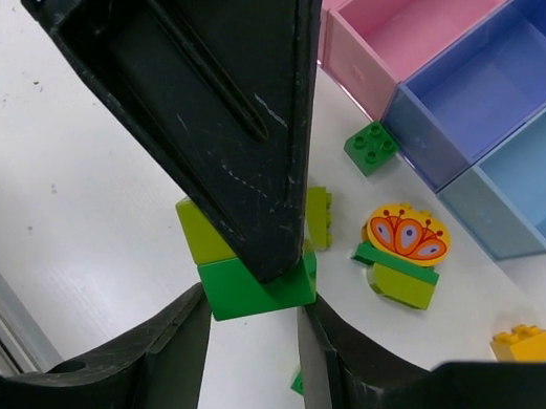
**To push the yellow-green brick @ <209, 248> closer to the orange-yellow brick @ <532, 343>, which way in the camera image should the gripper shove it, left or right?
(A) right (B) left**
(A) right

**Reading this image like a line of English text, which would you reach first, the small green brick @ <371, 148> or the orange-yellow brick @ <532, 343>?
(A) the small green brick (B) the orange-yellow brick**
(A) the small green brick

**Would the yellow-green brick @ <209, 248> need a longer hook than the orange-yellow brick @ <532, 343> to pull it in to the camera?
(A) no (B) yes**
(A) no

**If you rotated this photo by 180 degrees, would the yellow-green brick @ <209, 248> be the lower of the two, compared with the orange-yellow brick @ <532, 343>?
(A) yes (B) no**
(A) yes

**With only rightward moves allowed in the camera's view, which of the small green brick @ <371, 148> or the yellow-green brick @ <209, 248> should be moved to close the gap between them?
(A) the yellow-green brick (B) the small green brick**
(A) the yellow-green brick

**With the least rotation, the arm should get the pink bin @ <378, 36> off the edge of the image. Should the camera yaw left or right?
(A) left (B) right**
(A) left

